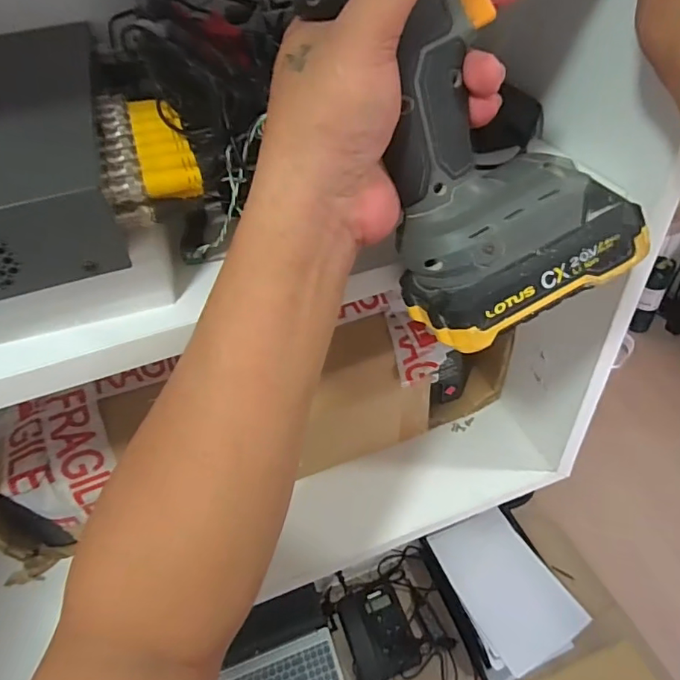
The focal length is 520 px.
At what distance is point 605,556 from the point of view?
1987 millimetres

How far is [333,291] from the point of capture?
25.0cm

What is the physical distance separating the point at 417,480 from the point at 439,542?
894mm

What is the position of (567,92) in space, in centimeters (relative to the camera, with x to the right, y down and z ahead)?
(15.8, -17.2, 36.1)

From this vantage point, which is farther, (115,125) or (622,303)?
(622,303)

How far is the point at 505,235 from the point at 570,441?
1.070 ft

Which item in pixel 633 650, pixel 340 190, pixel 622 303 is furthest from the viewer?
pixel 633 650

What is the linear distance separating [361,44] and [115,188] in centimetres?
13.7

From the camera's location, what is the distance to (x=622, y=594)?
1916mm

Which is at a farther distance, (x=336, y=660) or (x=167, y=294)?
(x=336, y=660)

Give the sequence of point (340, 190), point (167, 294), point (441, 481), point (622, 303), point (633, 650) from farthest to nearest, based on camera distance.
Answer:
point (633, 650)
point (441, 481)
point (622, 303)
point (167, 294)
point (340, 190)

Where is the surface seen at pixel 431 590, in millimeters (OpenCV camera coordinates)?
(232, 638, 1323)

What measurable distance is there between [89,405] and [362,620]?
106.9 centimetres

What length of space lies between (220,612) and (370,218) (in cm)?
21.0

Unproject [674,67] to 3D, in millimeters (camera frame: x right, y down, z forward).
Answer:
(153, -125, 238)

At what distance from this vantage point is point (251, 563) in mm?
272

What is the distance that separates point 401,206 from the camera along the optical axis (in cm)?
25.3

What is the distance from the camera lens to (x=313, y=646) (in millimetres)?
1266

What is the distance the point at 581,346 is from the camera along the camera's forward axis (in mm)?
427

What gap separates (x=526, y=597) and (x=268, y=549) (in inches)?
45.91

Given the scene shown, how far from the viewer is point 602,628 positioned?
4.152ft

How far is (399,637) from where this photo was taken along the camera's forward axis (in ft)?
4.087

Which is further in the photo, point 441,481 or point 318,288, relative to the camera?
point 441,481
